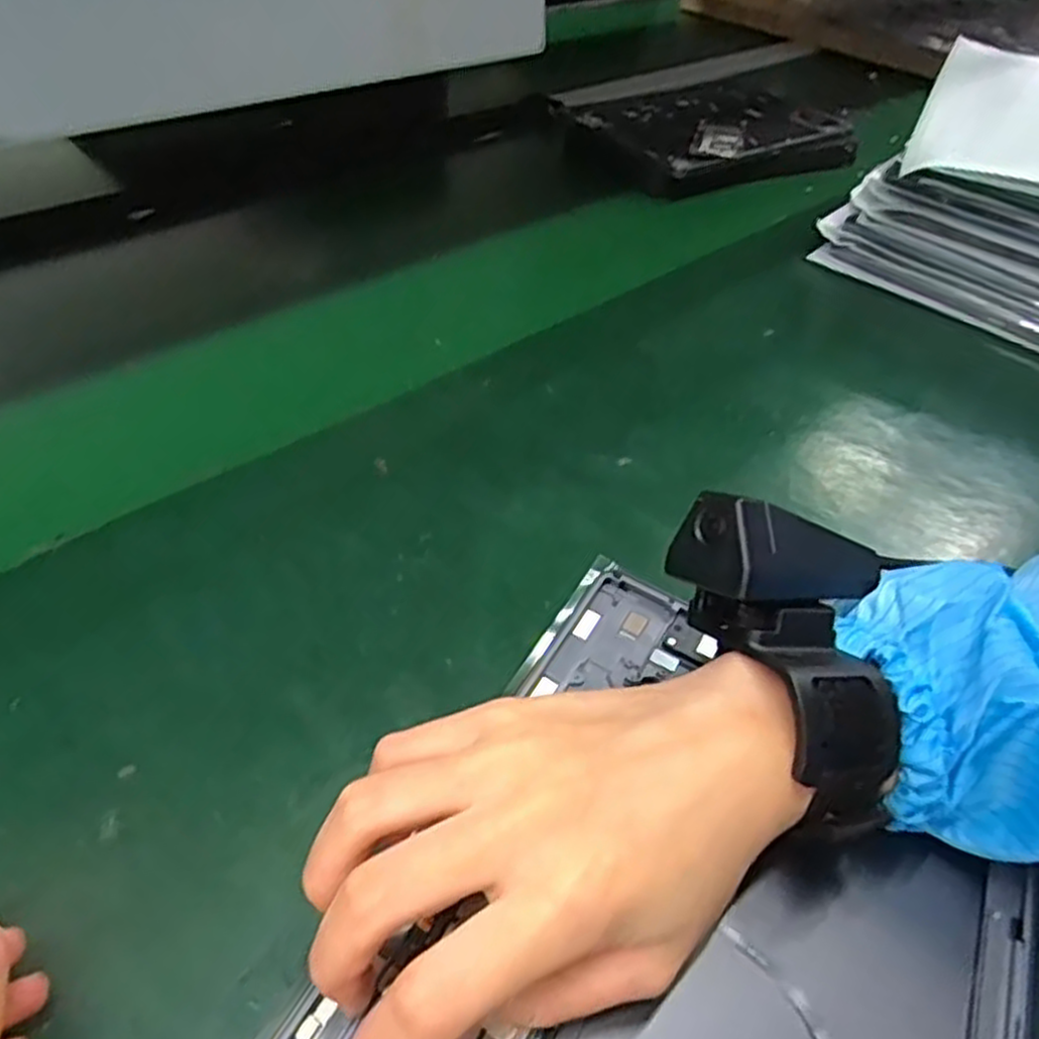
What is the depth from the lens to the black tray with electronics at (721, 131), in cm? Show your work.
Opposite edges: (593, 162), (843, 114)
Physical size across the line of sight ≈ 24.9 cm
Size in pixels = sqrt((843 - 593)^2 + (162 - 114)^2) = 255 px
Focal length ≈ 780 px
Depth = focal length * physical size / size in pixels = 780 * 24.9 / 255 = 76.2 cm
